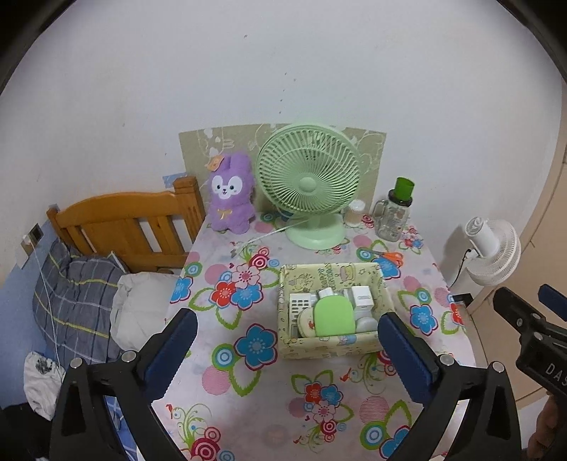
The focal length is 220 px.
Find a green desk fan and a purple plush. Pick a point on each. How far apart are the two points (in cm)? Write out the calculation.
Green desk fan: pixel (308, 170), depth ≈ 38.3 cm
Purple plush: pixel (231, 210), depth ≈ 57.9 cm
Gap across the image ≈ 19.5 cm
Depth gap = 57.9 − 38.3 = 19.6 cm
Total distance = √(gap across the image² + depth gap²) = √(19.5² + 19.6²) = 27.6 cm
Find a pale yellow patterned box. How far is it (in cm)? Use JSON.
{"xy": [296, 277], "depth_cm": 42.3}
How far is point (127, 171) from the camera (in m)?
0.573
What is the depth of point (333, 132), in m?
0.341
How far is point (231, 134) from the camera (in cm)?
53.1
